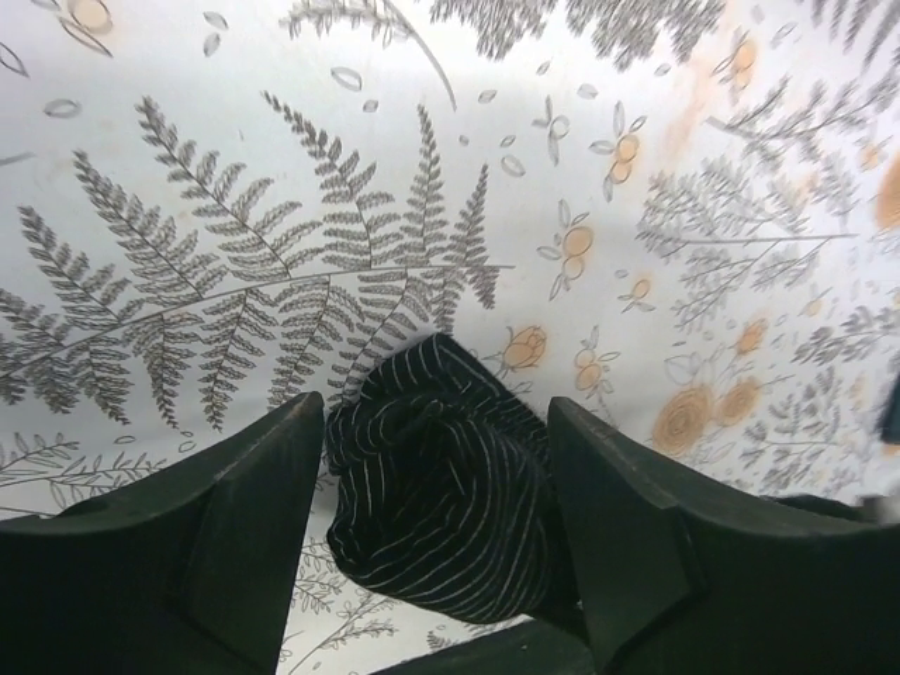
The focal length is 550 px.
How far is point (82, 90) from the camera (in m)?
0.12
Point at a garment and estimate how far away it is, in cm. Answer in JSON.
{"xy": [447, 523], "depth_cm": 16.3}
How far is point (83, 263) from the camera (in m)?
0.14
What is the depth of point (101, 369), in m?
0.15
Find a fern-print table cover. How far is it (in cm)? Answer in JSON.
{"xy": [636, 197], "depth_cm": 20.7}
